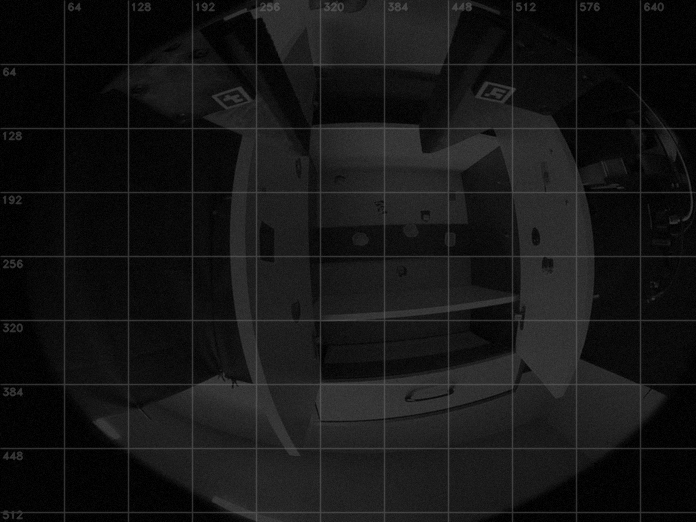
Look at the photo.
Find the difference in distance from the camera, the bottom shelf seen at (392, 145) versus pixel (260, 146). approx. 34 cm
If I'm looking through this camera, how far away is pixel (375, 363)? approx. 48 cm
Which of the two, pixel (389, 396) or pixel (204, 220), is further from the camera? pixel (204, 220)
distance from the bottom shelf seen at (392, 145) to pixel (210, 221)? approx. 85 cm
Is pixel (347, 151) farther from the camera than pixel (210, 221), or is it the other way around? pixel (210, 221)
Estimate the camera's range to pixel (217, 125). approx. 81 cm
